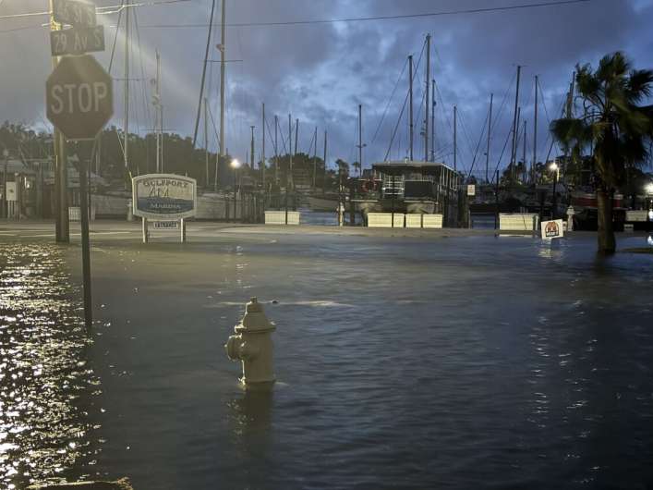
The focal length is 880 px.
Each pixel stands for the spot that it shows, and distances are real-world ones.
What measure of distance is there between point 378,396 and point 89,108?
188 inches

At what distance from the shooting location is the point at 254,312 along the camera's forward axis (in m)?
7.28

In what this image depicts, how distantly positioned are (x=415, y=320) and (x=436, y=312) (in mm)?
893

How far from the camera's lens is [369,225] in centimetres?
4941

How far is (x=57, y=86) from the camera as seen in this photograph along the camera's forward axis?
9.77 m

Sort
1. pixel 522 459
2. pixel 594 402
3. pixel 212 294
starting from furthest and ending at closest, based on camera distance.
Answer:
pixel 212 294, pixel 594 402, pixel 522 459

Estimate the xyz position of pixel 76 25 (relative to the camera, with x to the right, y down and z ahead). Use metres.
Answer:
(-2.99, -2.62, 10.48)

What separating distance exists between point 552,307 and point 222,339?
5.69 metres

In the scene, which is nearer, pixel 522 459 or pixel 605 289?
pixel 522 459

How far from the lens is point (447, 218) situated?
55.4 meters

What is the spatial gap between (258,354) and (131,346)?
259cm

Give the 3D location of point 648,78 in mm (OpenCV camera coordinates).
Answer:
(9548, -4938, 26010)

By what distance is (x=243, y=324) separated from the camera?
7295 millimetres

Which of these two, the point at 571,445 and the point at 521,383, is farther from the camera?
the point at 521,383

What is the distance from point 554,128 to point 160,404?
22.4 meters

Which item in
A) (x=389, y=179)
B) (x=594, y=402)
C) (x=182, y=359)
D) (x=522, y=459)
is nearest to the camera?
(x=522, y=459)

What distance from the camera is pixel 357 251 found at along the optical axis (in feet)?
86.7

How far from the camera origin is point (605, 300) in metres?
14.4

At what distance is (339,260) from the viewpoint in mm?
22782

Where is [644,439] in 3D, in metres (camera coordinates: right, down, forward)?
(2.16, 1.32, 5.96)

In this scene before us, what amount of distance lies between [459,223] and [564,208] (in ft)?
60.8

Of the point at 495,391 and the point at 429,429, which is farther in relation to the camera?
the point at 495,391

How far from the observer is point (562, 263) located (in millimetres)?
22829
